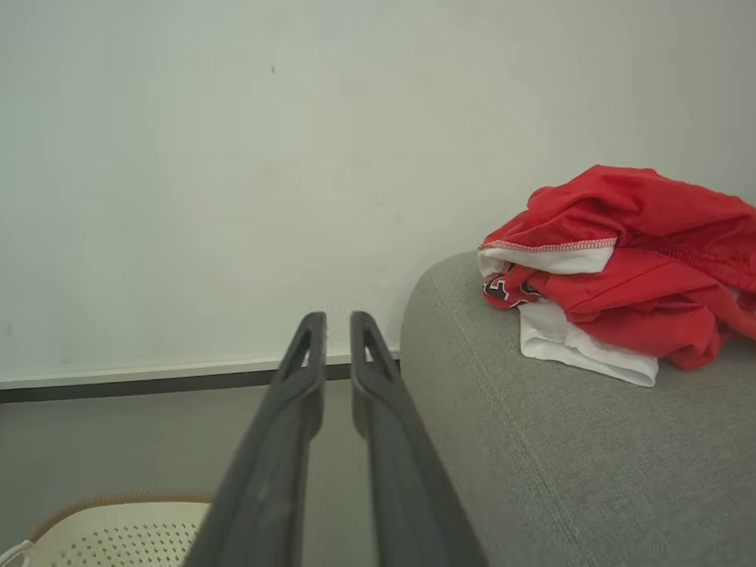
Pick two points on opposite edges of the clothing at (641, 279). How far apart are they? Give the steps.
Actual span: about 12.7 cm
Endpoints: (620, 346), (674, 180)
Span in pixels = sqrt((674 - 620)^2 + (346 - 180)^2) = 175 px
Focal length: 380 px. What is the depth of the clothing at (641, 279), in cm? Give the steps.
Depth = focal length * actual span / span in pixels = 380 * 12.7 / 175 = 27.6 cm
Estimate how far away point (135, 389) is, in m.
0.81
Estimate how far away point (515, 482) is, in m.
0.28
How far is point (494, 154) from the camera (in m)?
0.61
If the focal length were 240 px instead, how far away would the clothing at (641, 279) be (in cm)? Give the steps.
Depth = focal length * actual span / span in pixels = 240 * 12.7 / 175 = 17.4 cm
